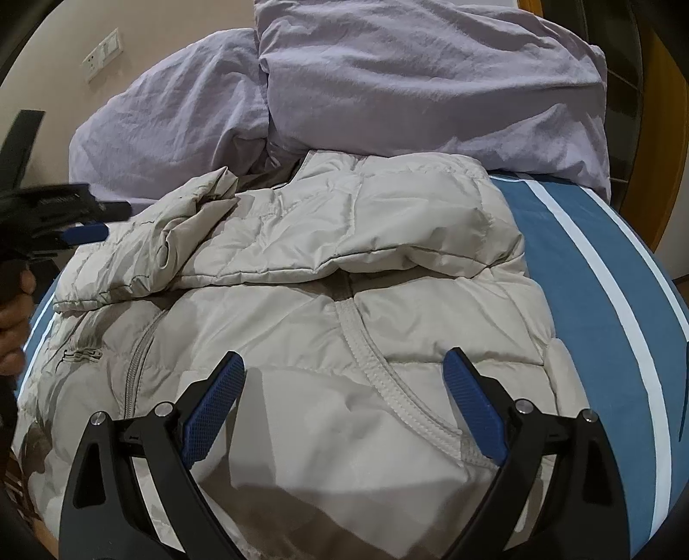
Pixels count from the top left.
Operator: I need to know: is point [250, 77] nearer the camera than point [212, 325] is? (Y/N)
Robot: N.
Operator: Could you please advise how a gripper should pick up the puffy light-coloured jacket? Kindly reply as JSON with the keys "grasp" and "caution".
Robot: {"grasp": "Pinch a thick fold of the fabric firmly and lift slowly", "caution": "Avoid catching or pulling on the zips"}
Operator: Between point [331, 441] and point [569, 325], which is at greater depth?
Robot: Point [569, 325].
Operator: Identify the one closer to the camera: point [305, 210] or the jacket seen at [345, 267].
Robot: The jacket seen at [345, 267].
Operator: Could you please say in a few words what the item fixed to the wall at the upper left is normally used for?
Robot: Switching lights or supplying power
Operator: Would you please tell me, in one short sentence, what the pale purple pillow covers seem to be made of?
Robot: They seem to be made of a soft woven fabric, perhaps cotton.
